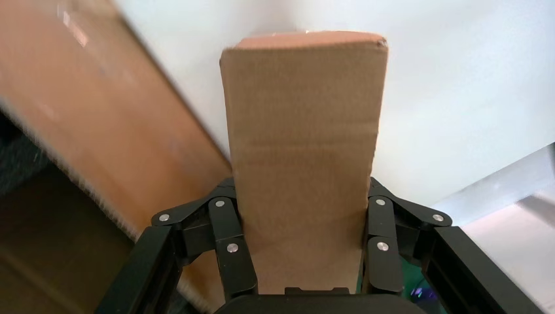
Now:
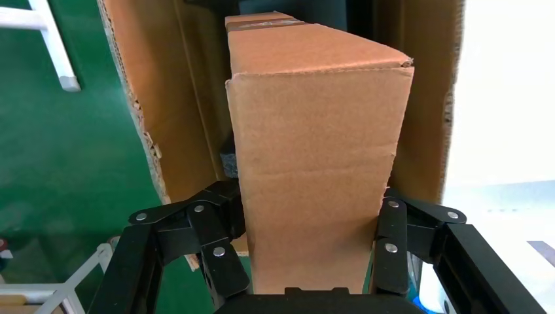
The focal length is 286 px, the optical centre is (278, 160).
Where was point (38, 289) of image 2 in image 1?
out of view
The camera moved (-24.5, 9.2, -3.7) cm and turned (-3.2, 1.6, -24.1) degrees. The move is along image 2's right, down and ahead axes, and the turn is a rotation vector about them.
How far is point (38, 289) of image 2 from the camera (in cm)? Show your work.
Match in image 1: out of view, so can't triangulate
Depth ≈ 107.7 cm
